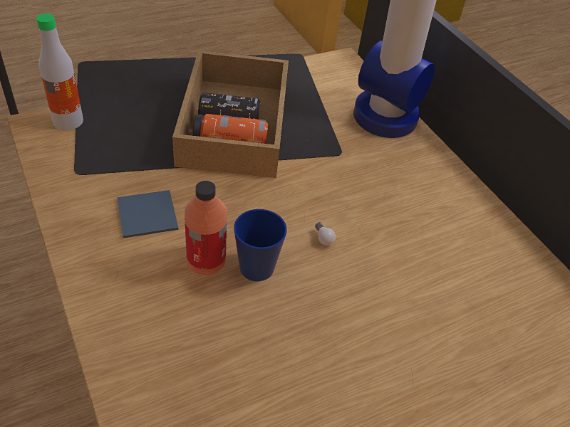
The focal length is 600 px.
The jar at (230, 128) is at a depth of one thousand one hundred fifty-seven millimetres.
Taking the bottle at (205, 230) as the reference, the tile at (147, 213) is farther away by one hundred fifty-four millimetres.
Between point (494, 371) and point (246, 176), the lens is nearest to point (494, 371).
